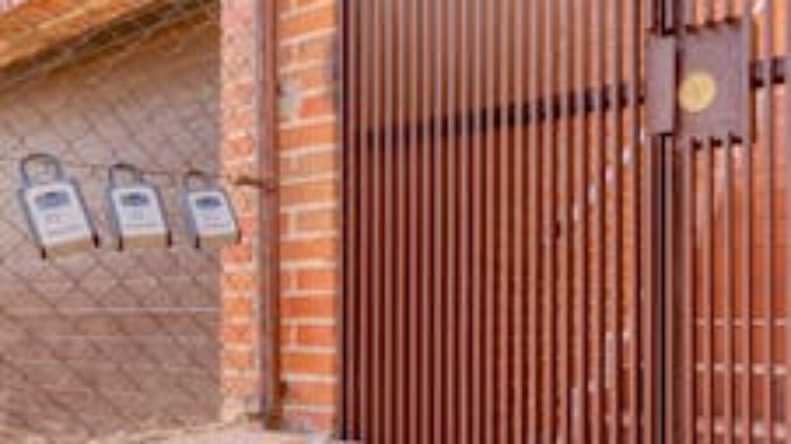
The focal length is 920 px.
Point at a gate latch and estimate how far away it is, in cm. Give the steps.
Position in the image: (701, 85)
Endpoints: (698, 145), (701, 26)
Size in pixels = sqrt((701 - 698)^2 + (145 - 26)^2) = 119 px
Actual size: about 18.2 cm
Depth = focal length * actual size / size in pixels = 920 * 18.2 / 119 = 140.7 cm
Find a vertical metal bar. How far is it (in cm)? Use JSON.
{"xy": [267, 180], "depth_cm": 185.2}
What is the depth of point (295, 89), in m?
1.855
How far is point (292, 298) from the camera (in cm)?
185.0
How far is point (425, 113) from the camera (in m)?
1.648
